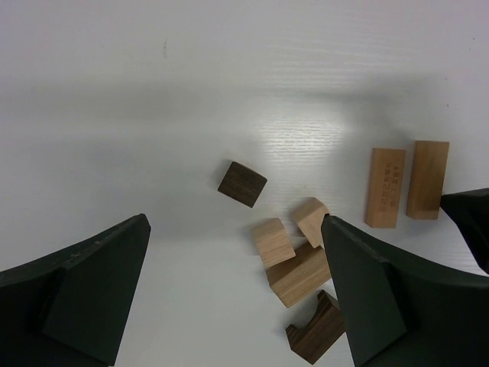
(1) how far is the larger tan block located at (299, 274) in front of gripper along the direction its pointing
Roughly is fine.
Solution: About 0.03m
(2) What's the distance between the gripper's fingertips and the dark brown cube located at (243, 183)? Roughly is fine.
Solution: About 0.12m
(3) How far to the side of the end effector does the larger tan block located at (299, 274) lie? Roughly is fine.
Solution: Right by 0.05m
